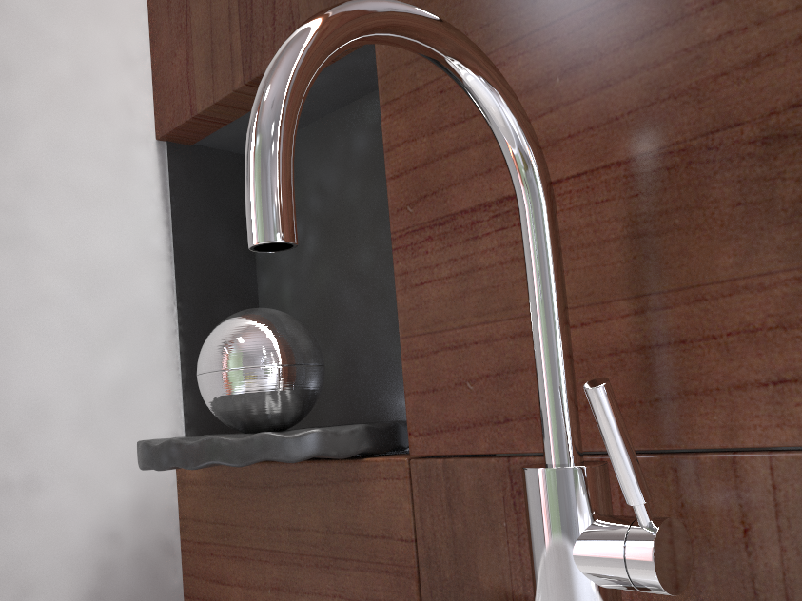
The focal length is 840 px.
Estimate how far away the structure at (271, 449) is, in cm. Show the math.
Edges: (136, 456), (408, 437)
Actual size: about 22.3 cm
Apparent size = sqrt((408 - 136)^2 + (456 - 437)^2) = 273 px
Depth = focal length * actual size / apparent size = 840 * 22.3 / 273 = 68.6 cm
